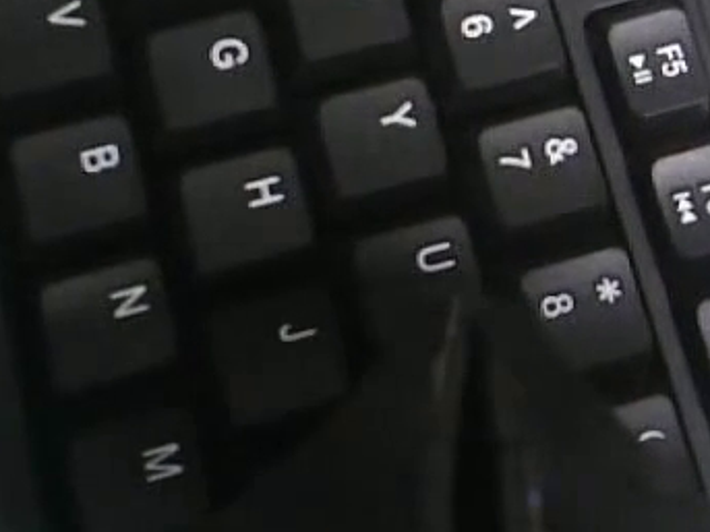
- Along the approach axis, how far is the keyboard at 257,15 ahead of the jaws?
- Approximately 3.5 cm.
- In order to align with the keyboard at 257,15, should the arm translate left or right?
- Confirmed: left.
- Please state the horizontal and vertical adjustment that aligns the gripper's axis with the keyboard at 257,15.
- It's 2.9 cm left and 4.0 cm up.
